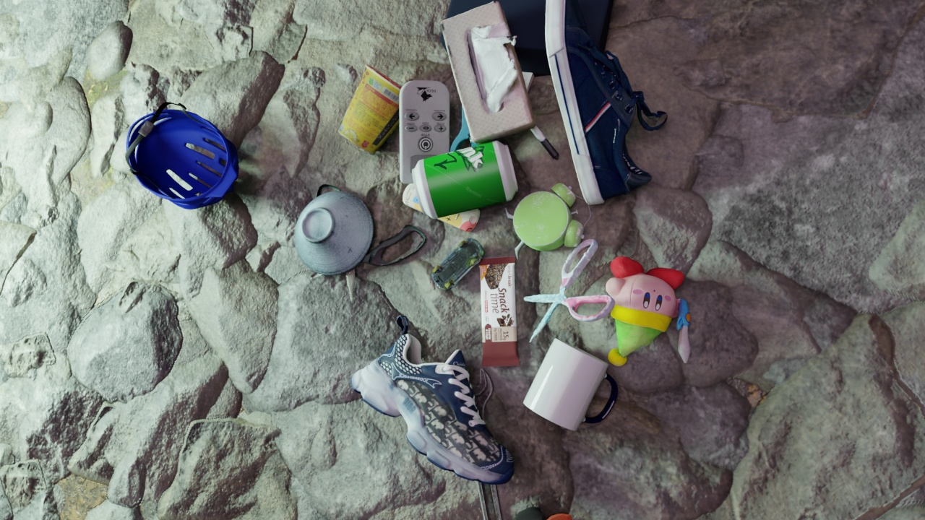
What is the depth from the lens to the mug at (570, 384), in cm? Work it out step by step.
Edges: (537, 371), (611, 408)
Actual size across the view ≈ 11.0 cm
Size in pixels = sqrt((611 - 537)^2 + (408 - 371)^2) = 83 px
Focal length ≈ 660 px
Depth = focal length * actual size / size in pixels = 660 * 11.0 / 83 = 87.5 cm
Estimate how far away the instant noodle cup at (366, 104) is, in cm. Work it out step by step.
Edges: (389, 78), (358, 147)
Actual size across the view ≈ 11.7 cm
Size in pixels = sqrt((389 - 358)^2 + (147 - 78)^2) = 76 px
Depth = focal length * actual size / size in pixels = 660 * 11.7 / 76 = 101.6 cm
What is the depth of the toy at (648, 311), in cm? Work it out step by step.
Edges: (621, 256), (621, 366)
Actual size across the view ≈ 14.5 cm
Size in pixels = 366 - 256 = 110 px
Depth = focal length * actual size / size in pixels = 660 * 14.5 / 110 = 87.0 cm
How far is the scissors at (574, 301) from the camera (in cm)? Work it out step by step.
Edges: (533, 331), (614, 305)
Actual size across the view ≈ 11.4 cm
Size in pixels = sqrt((614 - 533)^2 + (331 - 305)^2) = 85 px
Depth = focal length * actual size / size in pixels = 660 * 11.4 / 85 = 88.5 cm
